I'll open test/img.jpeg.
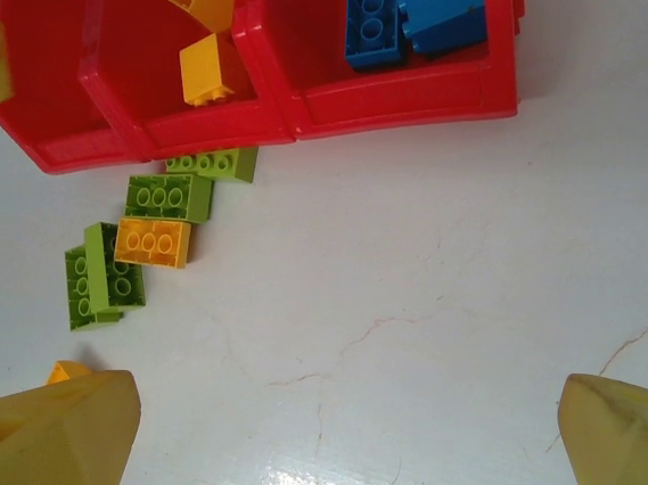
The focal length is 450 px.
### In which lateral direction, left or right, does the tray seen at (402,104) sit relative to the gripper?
To center on the tray seen at (402,104), the arm must translate right.

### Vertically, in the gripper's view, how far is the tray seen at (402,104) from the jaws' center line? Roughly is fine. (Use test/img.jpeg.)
The up/down offset of the tray seen at (402,104) from the tool axis, in the end effector's frame, is 3cm up.

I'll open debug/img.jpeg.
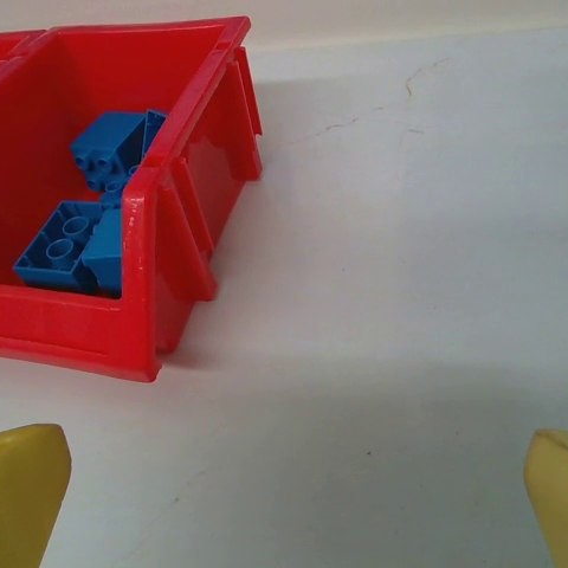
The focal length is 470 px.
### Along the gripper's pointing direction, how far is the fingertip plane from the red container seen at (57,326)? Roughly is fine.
Depth-wise, along the approach, the red container seen at (57,326) lies in front of the fingers by 7cm.

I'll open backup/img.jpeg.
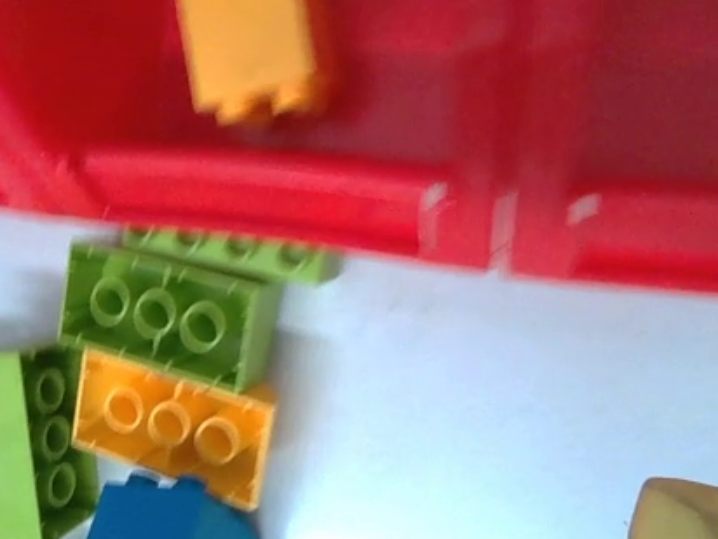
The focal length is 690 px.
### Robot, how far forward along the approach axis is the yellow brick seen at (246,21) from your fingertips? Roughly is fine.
Ignoring sideways offset, the yellow brick seen at (246,21) is ahead of the fingertips along the gripper's axis by 11cm.

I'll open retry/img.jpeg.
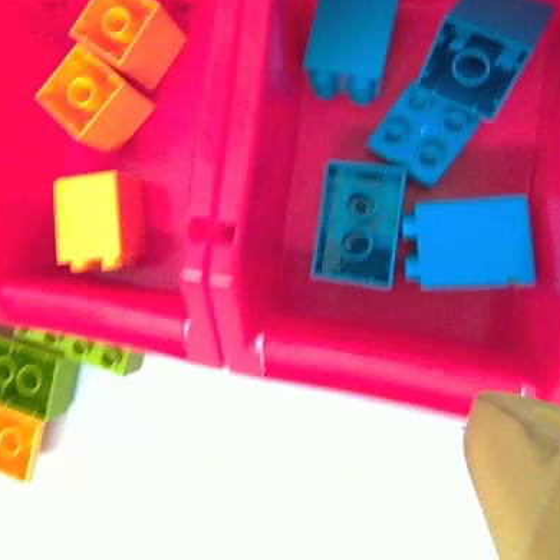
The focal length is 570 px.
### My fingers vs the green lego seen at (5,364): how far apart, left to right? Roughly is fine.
The lateral move that lines the hand up with the green lego seen at (5,364) is 10cm left.

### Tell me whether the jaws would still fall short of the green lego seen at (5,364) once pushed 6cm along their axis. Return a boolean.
true

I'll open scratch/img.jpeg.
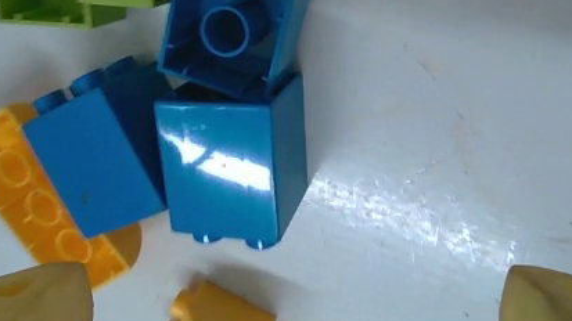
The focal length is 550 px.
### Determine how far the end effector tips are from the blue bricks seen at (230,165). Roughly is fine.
The distance separating the blue bricks seen at (230,165) from the fingertips is 5cm.

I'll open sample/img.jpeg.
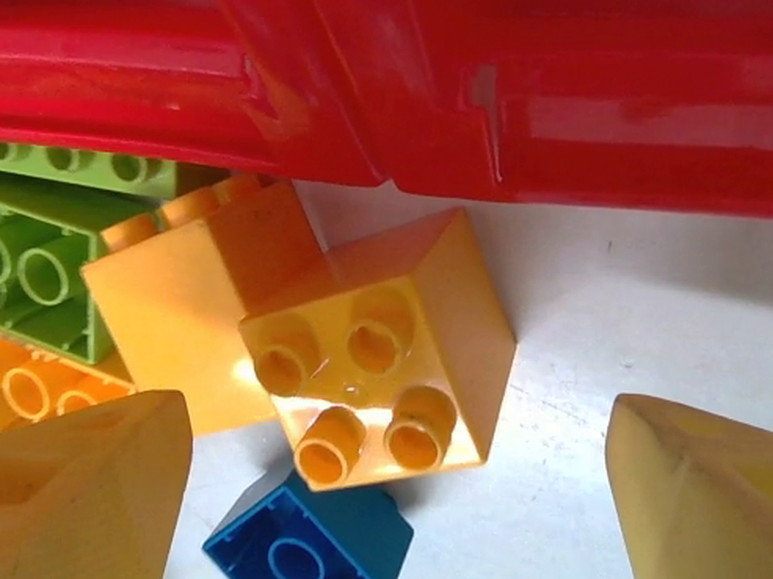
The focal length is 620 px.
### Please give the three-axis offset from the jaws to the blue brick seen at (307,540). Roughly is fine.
The TCP reaches the blue brick seen at (307,540) after a tool-frame translation of 2cm left, 5cm down and 1cm forward.

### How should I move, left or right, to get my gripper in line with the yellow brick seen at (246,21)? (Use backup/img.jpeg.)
Relative to the end effector, the yellow brick seen at (246,21) falls on the left.

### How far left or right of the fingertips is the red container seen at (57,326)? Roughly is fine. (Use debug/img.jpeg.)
To line the gripper up with the red container seen at (57,326), it needs to move 9cm left.

